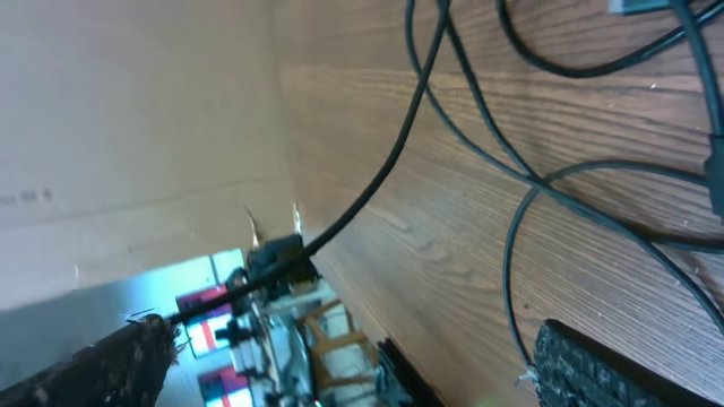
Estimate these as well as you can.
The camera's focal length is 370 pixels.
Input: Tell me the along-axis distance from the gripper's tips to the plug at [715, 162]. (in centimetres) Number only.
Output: 7.1
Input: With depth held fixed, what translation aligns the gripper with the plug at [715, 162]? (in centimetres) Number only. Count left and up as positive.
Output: -14.5, 2.4
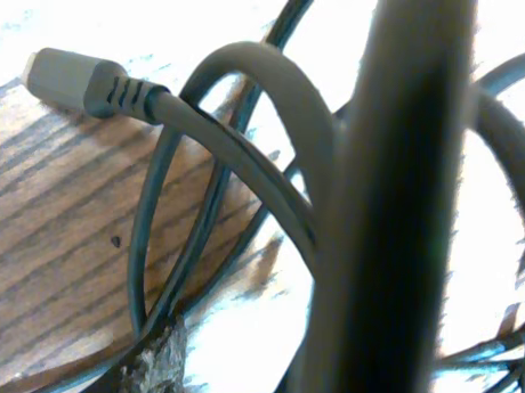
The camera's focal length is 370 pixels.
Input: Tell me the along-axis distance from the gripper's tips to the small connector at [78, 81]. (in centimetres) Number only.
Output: 1.4
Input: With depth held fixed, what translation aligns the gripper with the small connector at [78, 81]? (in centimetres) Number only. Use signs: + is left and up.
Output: 3.9, 6.1
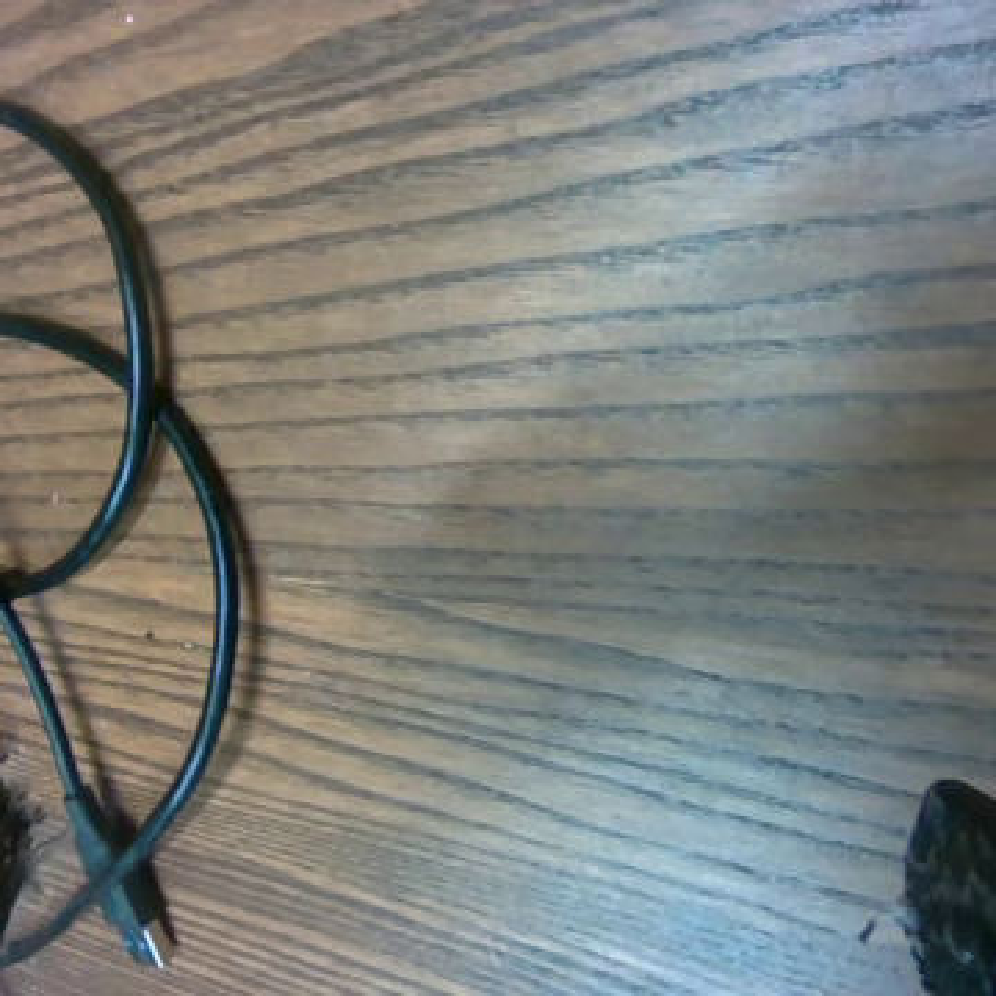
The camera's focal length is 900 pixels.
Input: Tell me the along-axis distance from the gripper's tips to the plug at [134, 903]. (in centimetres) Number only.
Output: 8.6
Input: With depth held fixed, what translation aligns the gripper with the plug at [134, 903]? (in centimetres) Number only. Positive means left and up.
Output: 8.5, -11.2
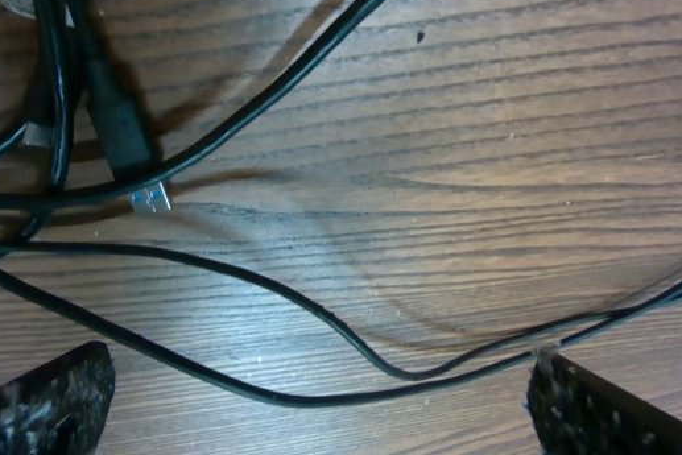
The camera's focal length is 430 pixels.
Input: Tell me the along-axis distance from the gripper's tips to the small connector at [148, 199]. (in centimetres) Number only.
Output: 5.6
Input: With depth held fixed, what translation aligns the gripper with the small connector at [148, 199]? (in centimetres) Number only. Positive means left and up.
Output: 5.7, 1.7
